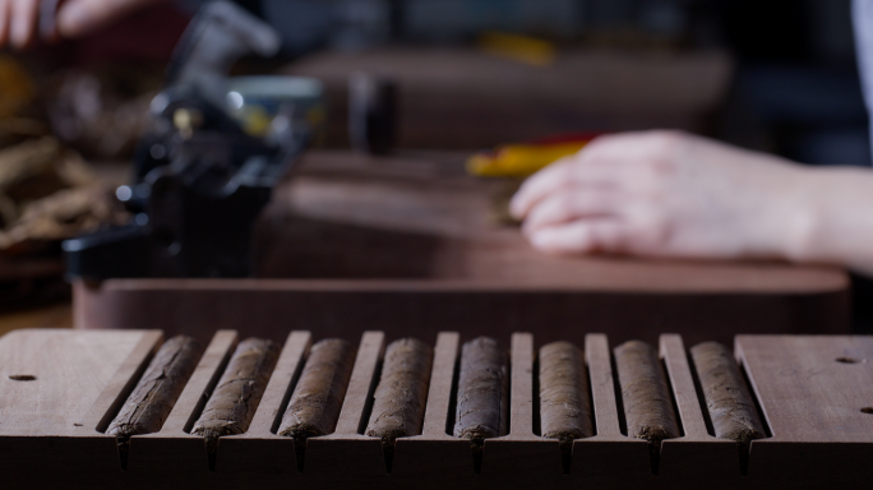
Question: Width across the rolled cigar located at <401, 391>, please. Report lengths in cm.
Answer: 2.0

